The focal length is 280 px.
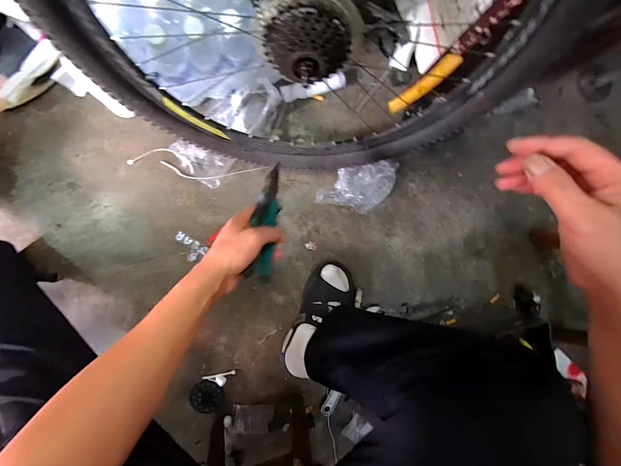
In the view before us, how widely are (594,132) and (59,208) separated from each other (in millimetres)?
1348

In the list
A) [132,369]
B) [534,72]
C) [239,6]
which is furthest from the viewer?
[239,6]

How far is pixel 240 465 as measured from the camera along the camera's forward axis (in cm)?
65.0

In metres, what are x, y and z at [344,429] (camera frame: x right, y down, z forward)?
(0.085, 0.493, 0.706)

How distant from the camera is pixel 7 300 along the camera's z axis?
464 mm

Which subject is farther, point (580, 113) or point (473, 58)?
point (580, 113)

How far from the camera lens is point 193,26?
0.45 meters

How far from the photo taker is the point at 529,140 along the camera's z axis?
0.25 meters

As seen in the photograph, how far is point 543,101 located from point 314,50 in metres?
0.77

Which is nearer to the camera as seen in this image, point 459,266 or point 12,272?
point 12,272

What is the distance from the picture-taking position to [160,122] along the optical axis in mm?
504

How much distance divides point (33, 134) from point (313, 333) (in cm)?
75.4

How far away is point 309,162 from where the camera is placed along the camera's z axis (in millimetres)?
642

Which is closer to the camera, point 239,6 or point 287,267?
point 239,6

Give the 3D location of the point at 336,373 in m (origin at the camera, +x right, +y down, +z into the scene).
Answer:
(0.043, 0.230, 0.462)

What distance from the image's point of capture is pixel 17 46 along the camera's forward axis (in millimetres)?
588

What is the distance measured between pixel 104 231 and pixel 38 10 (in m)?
0.44

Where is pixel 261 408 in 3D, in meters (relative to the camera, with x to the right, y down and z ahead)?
(-0.119, 0.424, 0.679)

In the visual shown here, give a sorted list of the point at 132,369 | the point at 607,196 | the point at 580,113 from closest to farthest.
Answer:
the point at 607,196 → the point at 132,369 → the point at 580,113

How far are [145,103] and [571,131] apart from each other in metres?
1.06

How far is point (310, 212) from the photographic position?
692 millimetres

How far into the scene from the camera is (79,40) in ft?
1.16

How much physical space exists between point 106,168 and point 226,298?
0.40 meters
